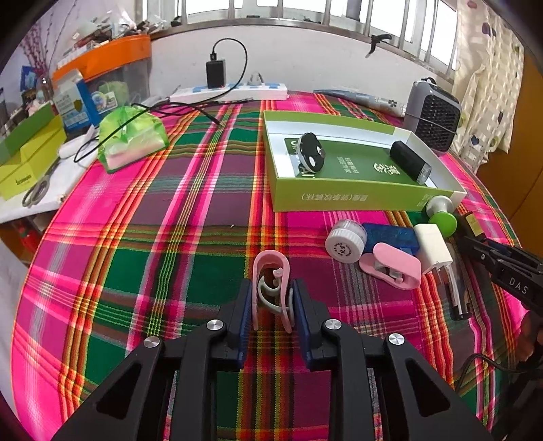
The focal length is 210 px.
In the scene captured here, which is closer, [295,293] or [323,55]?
[295,293]

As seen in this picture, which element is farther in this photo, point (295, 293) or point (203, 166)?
point (203, 166)

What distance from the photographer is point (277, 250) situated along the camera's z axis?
14.9 centimetres

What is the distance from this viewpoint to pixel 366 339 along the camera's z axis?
6.9 cm

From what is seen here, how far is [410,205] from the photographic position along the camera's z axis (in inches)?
6.93

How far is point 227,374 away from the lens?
0.314 ft

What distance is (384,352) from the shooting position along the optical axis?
6.1 cm

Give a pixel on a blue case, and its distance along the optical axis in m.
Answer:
(390, 236), 0.144 m

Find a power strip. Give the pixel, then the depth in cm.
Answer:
(231, 93), 36.0 cm

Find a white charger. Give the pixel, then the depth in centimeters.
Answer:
(433, 249), 13.2 centimeters

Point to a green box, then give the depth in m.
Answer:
[343,200], 0.166 m

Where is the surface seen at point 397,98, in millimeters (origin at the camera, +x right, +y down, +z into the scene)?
(461, -478, 539)

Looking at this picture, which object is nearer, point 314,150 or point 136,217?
point 136,217

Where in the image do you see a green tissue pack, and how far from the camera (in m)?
(131, 137), 0.190 m

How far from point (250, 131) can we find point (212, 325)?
0.829 ft

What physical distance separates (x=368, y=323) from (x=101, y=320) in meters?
0.187

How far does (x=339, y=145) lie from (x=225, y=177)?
0.518 ft

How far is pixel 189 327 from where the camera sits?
0.365 ft

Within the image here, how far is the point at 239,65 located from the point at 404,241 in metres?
0.625

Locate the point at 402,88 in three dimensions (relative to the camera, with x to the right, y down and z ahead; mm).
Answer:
(472, -509, 503)

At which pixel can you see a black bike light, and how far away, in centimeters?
(409,163), 21.7 centimeters

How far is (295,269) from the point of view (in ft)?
0.460

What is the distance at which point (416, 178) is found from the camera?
0.705ft
